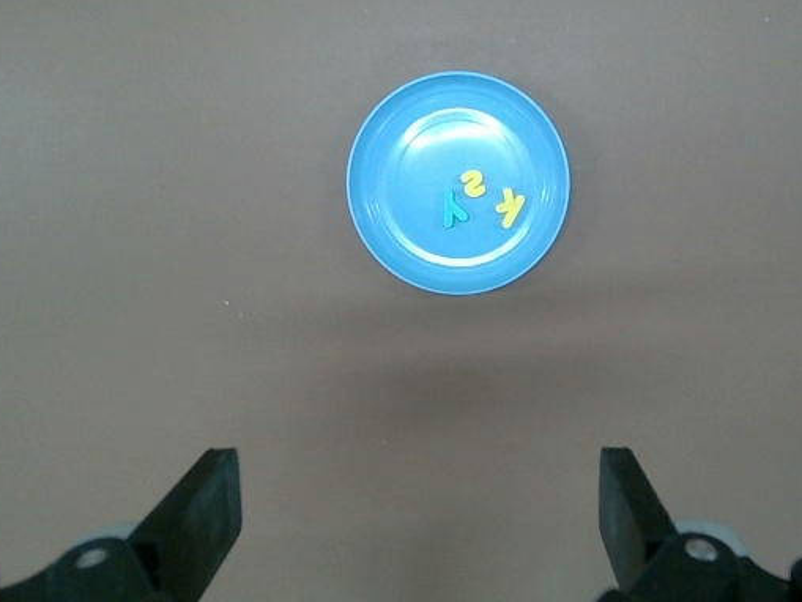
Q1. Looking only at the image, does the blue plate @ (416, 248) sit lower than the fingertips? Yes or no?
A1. No

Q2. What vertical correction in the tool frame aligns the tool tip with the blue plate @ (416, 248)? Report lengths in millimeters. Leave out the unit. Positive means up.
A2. +11

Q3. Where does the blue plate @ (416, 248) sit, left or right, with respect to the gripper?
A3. left

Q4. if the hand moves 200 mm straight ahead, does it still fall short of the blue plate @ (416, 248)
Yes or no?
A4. Yes

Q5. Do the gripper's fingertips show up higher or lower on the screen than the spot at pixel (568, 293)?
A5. Lower

